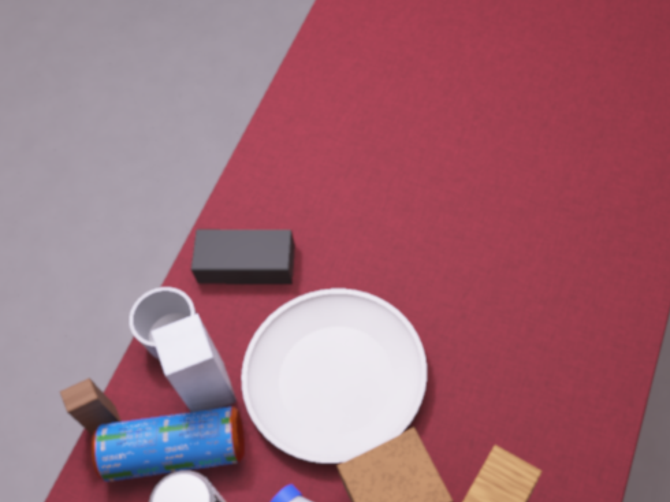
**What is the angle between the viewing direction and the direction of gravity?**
about 29°

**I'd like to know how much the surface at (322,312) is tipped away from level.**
about 29°

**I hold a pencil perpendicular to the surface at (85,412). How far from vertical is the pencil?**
about 89°

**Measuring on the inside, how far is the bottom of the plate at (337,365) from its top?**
about 2.1cm

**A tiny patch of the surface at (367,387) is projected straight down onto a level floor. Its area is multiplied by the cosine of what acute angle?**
about 0°

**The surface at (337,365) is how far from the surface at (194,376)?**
about 15.9cm

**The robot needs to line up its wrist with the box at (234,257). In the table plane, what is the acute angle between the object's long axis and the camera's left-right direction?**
about 3°

